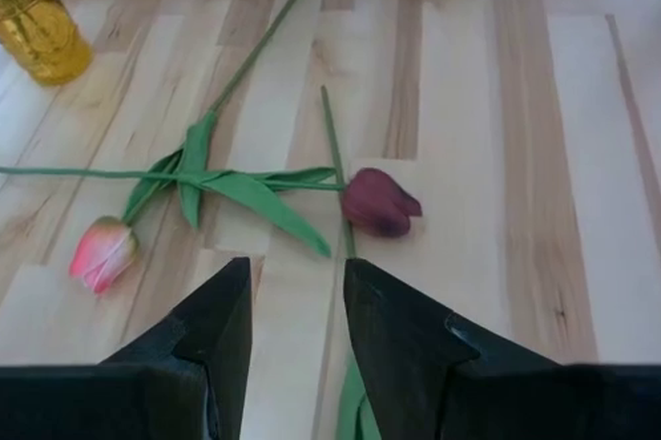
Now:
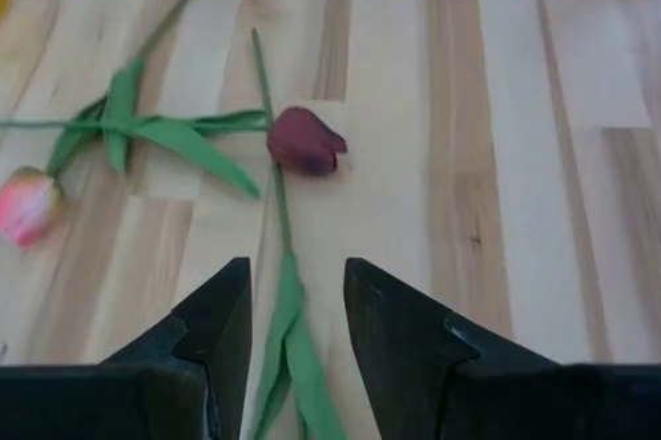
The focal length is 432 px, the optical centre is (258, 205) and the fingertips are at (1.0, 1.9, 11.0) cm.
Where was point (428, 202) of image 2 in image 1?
[507, 270]
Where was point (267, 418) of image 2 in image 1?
out of view
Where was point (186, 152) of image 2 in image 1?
[258, 207]
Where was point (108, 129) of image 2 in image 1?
[182, 182]
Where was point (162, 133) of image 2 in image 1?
[234, 188]
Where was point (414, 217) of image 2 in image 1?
[492, 284]
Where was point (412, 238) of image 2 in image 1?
[491, 306]
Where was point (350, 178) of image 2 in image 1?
[423, 241]
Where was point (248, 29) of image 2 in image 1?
[317, 87]
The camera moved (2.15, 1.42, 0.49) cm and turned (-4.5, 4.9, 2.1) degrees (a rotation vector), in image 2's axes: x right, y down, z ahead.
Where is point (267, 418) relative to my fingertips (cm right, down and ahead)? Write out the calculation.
Match in image 1: out of view, so can't triangulate
Depth ≈ 21.2 cm
Right of the camera = (x - centre x) · depth / focal length = (267 - 258) · 21.2 / 432 = 0.4 cm
Down from the camera = (y - centre y) · depth / focal length = (418 - 205) · 21.2 / 432 = 10.5 cm
Offset = (right, down, depth) - fingertips = (0.4, 10.5, 21.2) - (1.0, 1.9, 11.0) = (-0.6, 8.6, 10.2) cm
Between the fingers? no
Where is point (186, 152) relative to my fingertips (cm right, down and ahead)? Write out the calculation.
Match in image 1: (258, 207)
Lens distortion: small
Corrected for the turn = (258, 207) rotated by (4.5, -4.9, -2.1) degrees = (220, 174)
Shift in x = 220 - 186 = 34 px
Pixels from centre = 220 - 258 = -38 px
Depth = (focal length · move right - pixels from centre · move ahead) / shift = (432 · 2.15 - (-38) · 0.49) / 34 = (928.8 - (-18.62)) / 34 = 947.42 / 34 = 27.9 cm
Right of the camera = (x - centre x) · depth / focal length = (186 - 258) · 27.9 / 432 = -4.6 cm
Down from the camera = (y - centre y) · depth / focal length = (152 - 205) · 27.9 / 432 = -3.4 cm
Offset = (right, down, depth) - fingertips = (-4.6, -3.4, 27.9) - (1.0, 1.9, 11.0) = (-5.6, -5.3, 16.9) cm
Between the fingers? no
